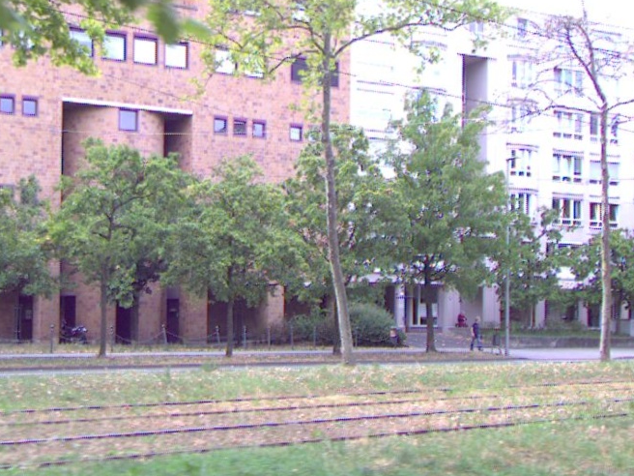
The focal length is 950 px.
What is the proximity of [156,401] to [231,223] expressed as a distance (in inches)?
821

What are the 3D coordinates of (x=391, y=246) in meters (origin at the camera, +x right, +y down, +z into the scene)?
(3.05, 0.38, 42.24)

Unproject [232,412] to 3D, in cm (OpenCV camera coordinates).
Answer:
(-112, 220, 1245)

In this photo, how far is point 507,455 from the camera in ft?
27.9

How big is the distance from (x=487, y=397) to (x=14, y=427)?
8.03m

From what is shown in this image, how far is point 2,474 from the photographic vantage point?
6.72 m

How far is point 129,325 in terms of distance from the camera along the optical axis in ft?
145

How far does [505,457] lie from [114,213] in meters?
28.1

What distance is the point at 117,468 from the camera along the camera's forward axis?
724cm

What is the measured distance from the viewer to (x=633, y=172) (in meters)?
69.6

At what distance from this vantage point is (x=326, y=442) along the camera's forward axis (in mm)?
8786

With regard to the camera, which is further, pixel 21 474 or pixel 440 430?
pixel 440 430

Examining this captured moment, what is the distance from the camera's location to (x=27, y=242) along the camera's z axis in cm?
2846

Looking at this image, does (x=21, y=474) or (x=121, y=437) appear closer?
(x=21, y=474)

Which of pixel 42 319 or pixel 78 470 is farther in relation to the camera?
pixel 42 319

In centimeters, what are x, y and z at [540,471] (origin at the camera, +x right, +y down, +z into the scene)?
(166, 172, 755)

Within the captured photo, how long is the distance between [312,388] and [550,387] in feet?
15.3

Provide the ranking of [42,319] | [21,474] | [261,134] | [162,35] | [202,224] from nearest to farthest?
1. [162,35]
2. [21,474]
3. [202,224]
4. [42,319]
5. [261,134]

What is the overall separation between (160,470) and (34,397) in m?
6.96

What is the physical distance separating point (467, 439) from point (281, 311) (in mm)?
49480

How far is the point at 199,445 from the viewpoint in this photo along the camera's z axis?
352 inches

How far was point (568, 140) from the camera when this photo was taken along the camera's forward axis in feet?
220

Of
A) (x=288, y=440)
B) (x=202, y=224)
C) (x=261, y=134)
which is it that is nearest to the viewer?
(x=288, y=440)
